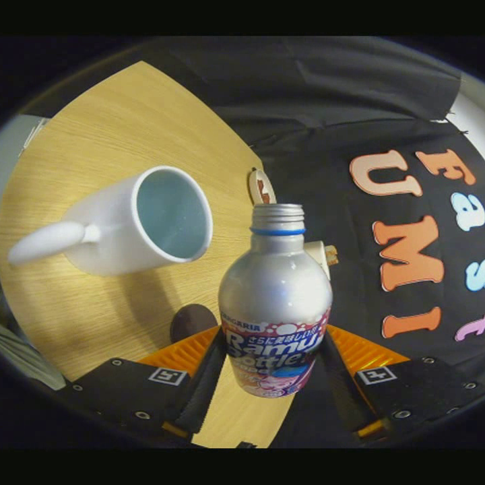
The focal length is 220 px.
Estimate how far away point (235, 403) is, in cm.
27.0
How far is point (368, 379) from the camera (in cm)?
6.6
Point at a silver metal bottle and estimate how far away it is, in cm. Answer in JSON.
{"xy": [275, 296], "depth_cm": 9.9}
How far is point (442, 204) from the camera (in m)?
0.717
